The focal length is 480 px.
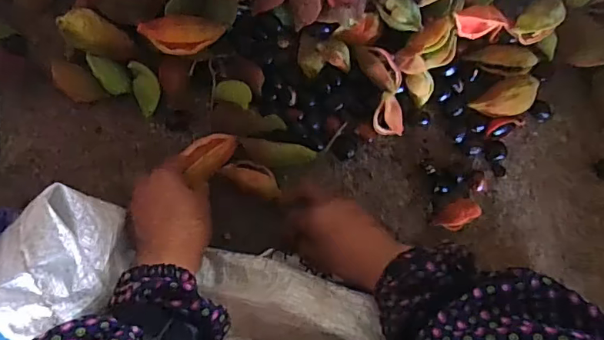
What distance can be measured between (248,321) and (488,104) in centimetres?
34.1

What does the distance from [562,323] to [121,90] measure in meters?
0.435

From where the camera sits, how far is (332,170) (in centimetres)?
52.4

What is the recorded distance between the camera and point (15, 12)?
0.473 metres

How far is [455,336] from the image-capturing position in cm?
32.6

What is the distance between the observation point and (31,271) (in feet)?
1.016

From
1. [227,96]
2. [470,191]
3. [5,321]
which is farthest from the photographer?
[470,191]

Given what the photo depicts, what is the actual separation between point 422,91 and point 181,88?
0.260 meters

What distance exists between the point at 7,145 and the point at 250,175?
25.8 cm

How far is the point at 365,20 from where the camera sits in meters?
0.479

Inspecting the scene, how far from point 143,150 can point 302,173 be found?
17.2 cm

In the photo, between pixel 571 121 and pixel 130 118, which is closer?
pixel 130 118

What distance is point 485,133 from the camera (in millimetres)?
531

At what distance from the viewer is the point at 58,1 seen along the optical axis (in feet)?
1.591

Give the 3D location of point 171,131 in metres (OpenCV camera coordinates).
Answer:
(-0.140, -0.041, 0.499)

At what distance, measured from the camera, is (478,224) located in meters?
0.548

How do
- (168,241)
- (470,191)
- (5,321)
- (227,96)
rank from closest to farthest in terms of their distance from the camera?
(5,321) < (168,241) < (227,96) < (470,191)

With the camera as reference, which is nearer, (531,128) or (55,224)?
(55,224)

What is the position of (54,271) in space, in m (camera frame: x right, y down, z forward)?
(-0.167, 0.069, 0.315)

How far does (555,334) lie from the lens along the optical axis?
301mm

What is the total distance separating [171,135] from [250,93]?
0.324 feet

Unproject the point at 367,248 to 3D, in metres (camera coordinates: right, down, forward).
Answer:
(0.057, 0.068, 0.424)

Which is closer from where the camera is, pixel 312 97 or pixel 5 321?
pixel 5 321
